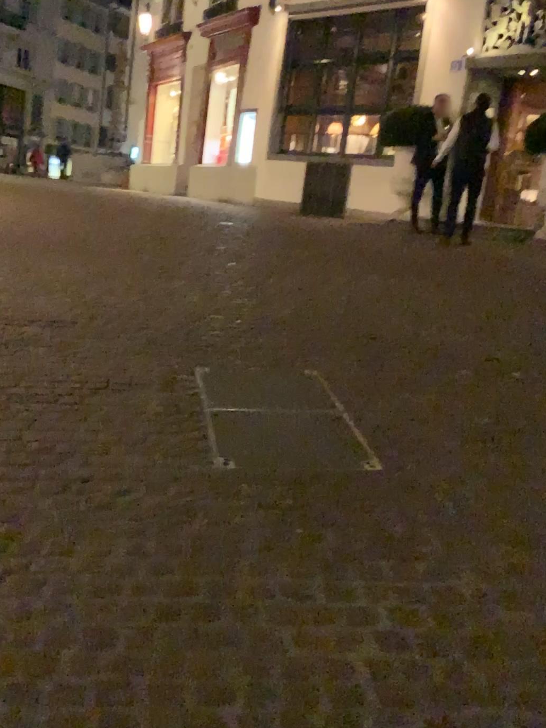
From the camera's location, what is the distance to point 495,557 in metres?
2.64

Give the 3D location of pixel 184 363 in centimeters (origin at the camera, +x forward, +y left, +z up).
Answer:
(430, 45, 0)

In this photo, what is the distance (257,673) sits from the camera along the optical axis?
202 cm

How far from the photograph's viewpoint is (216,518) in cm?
274

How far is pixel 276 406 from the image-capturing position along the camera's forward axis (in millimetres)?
3784

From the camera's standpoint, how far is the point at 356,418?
3.72m

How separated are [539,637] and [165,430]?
65.8 inches

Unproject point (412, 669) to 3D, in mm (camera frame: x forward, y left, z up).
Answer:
(2074, -334, -736)

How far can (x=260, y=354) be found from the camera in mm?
4552

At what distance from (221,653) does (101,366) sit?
89.8 inches

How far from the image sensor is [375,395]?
13.3ft

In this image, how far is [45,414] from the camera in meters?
3.47

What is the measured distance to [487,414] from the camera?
3.90 m

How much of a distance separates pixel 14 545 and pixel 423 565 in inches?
47.8

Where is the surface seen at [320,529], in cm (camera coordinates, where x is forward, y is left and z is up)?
(272, -15, -53)
